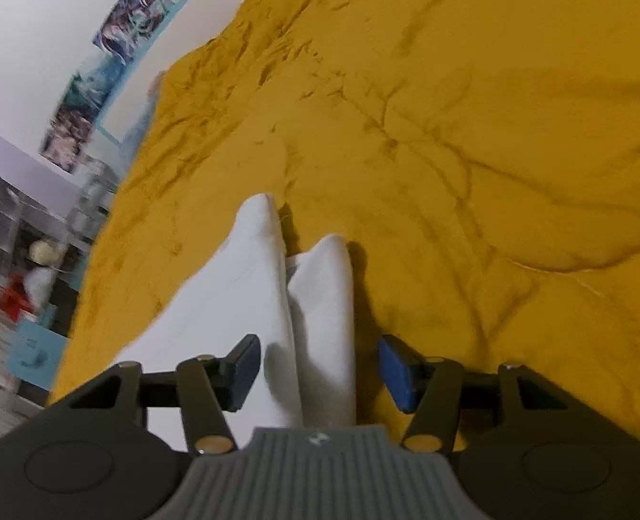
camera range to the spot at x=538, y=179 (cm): 11
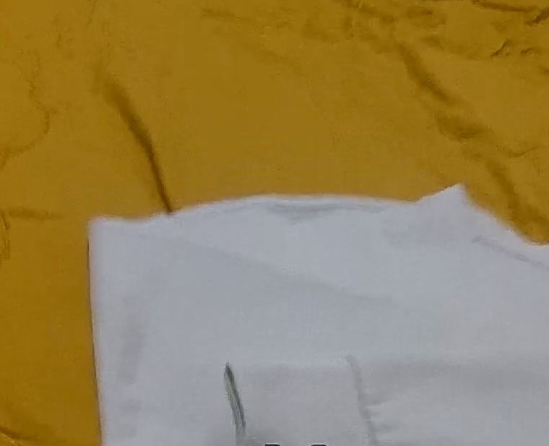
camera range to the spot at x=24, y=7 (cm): 52
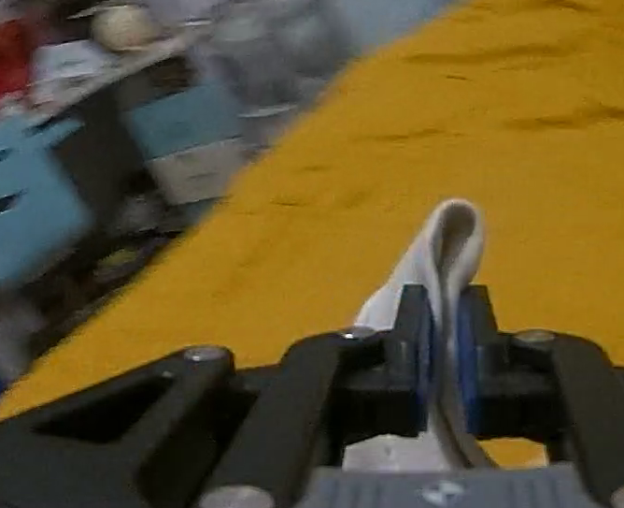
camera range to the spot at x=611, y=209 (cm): 69
